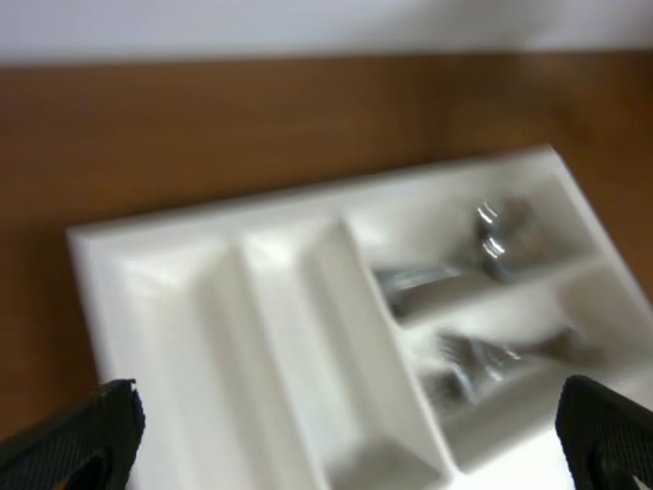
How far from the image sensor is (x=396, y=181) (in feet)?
1.179

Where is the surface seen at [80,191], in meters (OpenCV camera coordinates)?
(-0.178, -0.039, 0.331)

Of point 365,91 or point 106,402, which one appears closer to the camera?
point 106,402

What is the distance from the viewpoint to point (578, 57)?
0.620 m

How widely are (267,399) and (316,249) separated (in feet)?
0.402

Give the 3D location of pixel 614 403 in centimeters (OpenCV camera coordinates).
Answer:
(5.1, 2.8, 7.4)

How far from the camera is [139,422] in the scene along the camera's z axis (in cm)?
9.9

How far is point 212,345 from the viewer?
0.314 meters

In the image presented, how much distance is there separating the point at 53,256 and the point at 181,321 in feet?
0.311

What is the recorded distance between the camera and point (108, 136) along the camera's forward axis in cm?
35.4

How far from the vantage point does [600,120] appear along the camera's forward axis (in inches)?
22.47

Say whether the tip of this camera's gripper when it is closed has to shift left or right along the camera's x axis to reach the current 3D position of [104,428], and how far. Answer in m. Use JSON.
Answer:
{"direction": "left", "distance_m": 0.046}

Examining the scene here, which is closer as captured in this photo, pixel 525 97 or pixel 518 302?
pixel 518 302

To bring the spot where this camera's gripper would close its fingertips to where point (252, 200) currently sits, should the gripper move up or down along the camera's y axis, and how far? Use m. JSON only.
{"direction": "up", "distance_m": 0.070}

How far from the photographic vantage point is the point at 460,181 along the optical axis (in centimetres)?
38.5

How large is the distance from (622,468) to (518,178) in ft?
1.314

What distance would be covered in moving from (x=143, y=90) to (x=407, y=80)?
0.886 ft

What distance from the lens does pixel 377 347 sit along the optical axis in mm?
315

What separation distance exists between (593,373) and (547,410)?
3.46 inches

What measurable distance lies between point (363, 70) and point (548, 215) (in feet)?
0.812

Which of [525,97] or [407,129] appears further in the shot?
[525,97]

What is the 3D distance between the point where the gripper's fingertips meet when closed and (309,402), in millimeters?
234

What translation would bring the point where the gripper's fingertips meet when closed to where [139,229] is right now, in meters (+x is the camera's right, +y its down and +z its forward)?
(-0.120, -0.044, 0.186)

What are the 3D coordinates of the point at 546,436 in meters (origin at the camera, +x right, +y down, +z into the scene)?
(0.159, 0.138, 0.308)

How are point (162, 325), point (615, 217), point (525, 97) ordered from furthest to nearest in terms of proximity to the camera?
point (525, 97)
point (615, 217)
point (162, 325)

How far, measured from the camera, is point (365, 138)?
431 millimetres

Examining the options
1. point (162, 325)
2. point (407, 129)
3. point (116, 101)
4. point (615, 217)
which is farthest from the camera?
point (615, 217)
